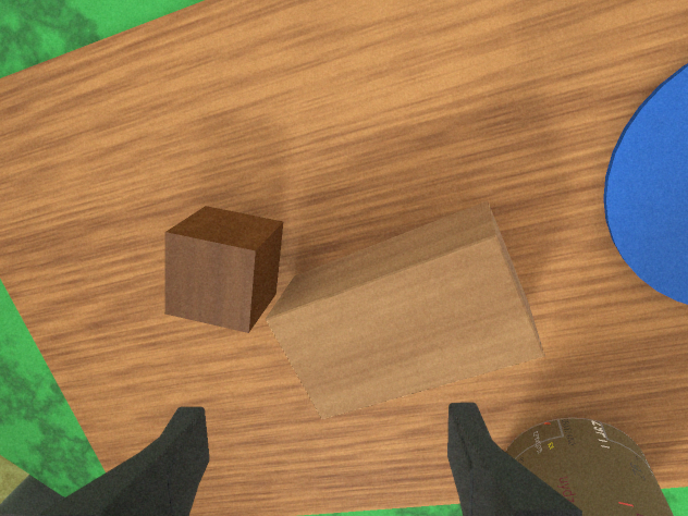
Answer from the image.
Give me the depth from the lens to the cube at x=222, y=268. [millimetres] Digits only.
203

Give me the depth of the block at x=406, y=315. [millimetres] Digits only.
188

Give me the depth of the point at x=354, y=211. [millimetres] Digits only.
223

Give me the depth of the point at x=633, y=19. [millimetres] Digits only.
179

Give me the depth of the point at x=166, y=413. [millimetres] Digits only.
286

